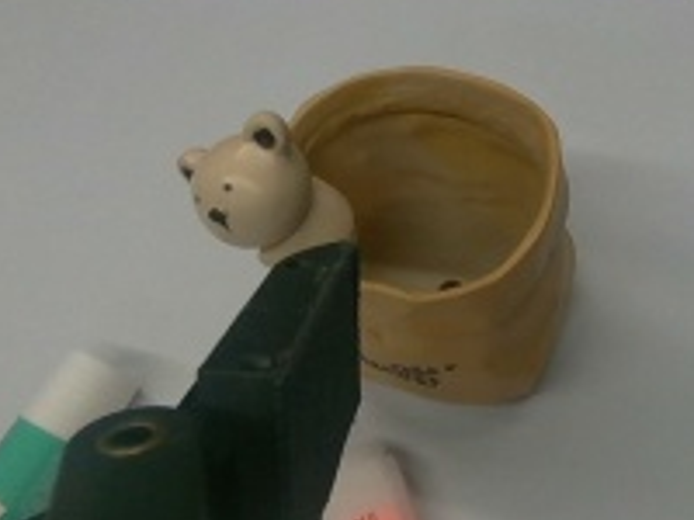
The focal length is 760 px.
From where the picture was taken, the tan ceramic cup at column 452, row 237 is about 9 inches away.
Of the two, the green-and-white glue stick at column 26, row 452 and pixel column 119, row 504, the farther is the green-and-white glue stick at column 26, row 452.
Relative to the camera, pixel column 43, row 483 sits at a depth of 9 inches.
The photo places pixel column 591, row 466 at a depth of 8 inches.
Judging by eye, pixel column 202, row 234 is 12 inches from the camera.
